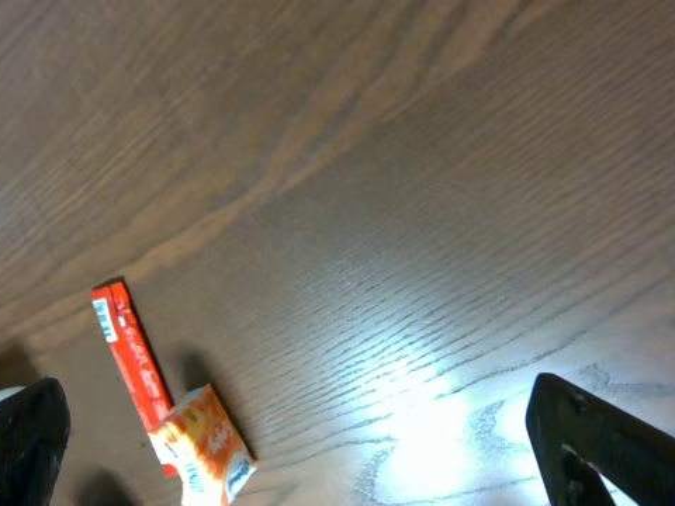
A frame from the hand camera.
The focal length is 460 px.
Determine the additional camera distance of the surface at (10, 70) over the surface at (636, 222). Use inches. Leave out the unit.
1.9
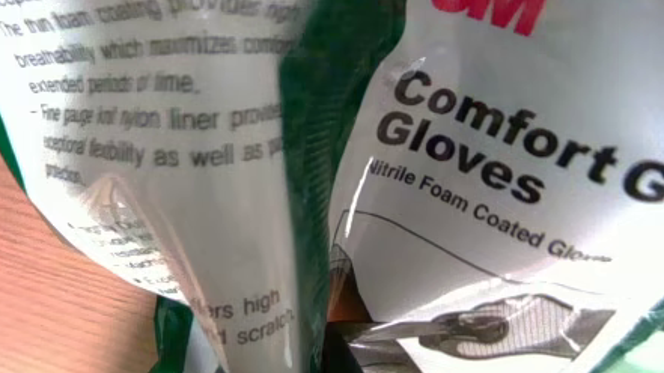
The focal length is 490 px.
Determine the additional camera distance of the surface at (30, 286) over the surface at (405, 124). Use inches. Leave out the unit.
1.8
